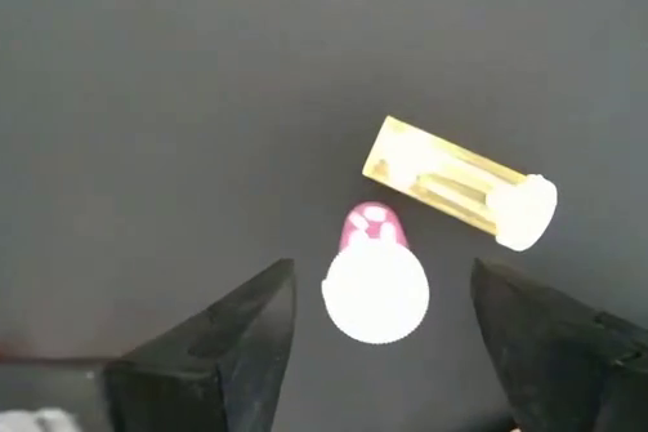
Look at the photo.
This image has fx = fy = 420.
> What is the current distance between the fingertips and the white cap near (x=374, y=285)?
approx 0.5 cm
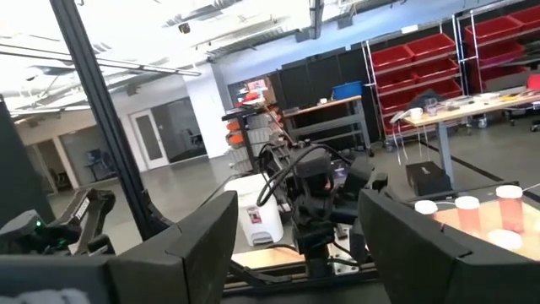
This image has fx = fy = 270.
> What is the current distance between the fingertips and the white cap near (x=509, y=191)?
approx 41.2 cm
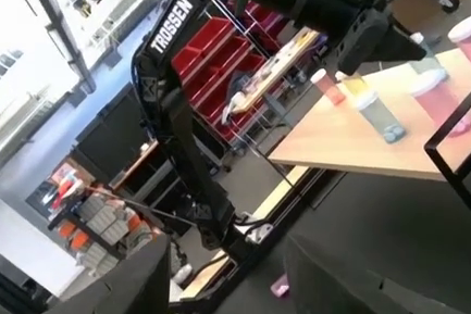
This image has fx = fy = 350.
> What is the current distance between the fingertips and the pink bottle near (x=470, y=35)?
approx 35.4 cm
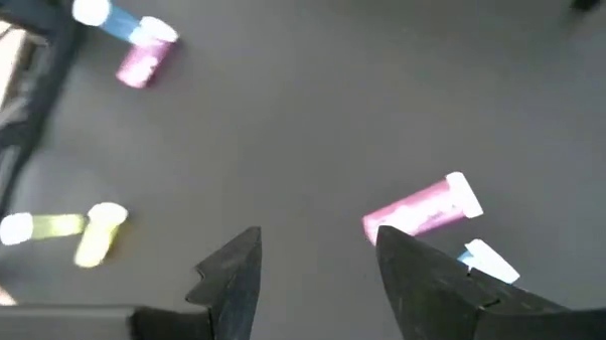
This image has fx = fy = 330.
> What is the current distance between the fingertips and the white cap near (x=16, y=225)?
approx 32.7 cm
